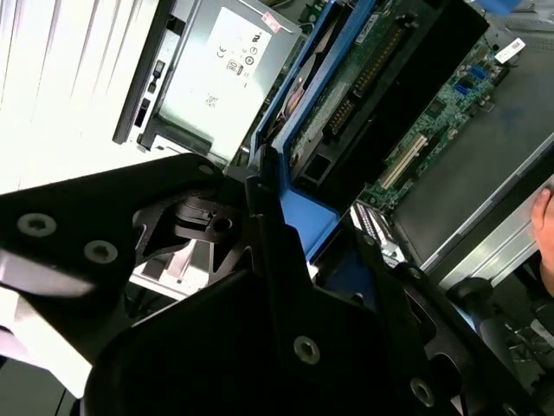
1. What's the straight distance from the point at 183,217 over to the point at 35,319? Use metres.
0.048
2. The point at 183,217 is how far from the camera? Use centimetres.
10.5
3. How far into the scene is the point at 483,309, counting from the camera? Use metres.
0.574
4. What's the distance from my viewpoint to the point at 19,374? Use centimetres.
108.2
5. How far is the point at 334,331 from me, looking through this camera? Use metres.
0.076
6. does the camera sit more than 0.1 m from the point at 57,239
No.
